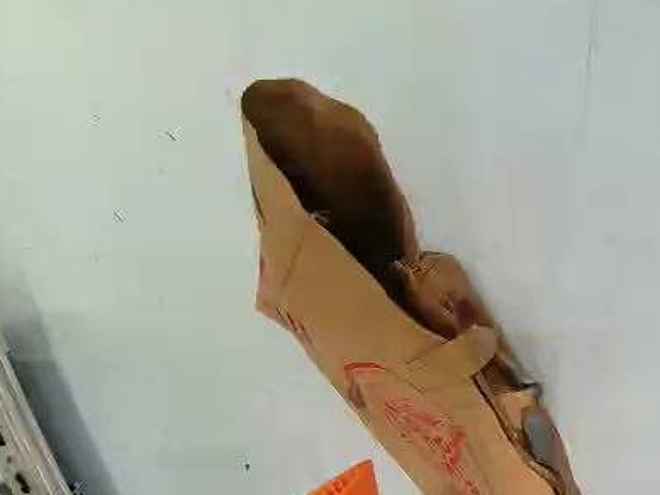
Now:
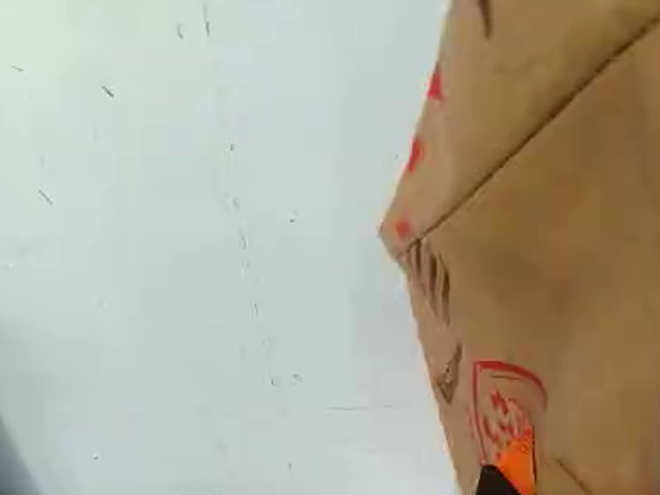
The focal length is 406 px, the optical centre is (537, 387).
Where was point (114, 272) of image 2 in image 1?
[174, 276]
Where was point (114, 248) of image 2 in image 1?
[175, 257]
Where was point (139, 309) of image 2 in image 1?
[193, 305]
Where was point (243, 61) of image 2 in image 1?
hidden
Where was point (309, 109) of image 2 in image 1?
hidden
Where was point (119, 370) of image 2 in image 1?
[175, 353]
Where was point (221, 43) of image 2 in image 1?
hidden
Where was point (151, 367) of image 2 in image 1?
[201, 350]
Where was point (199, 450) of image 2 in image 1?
[236, 418]
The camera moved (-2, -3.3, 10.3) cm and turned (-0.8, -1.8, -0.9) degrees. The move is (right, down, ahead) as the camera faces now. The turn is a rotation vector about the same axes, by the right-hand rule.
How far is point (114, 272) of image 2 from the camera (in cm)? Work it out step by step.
In image 1: (174, 276)
Lens distortion: too large to triangulate
Estimated depth ~ 30.9 cm
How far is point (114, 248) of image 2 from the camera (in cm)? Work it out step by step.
In image 1: (175, 257)
Lens distortion: too large to triangulate
Estimated depth ~ 30.4 cm
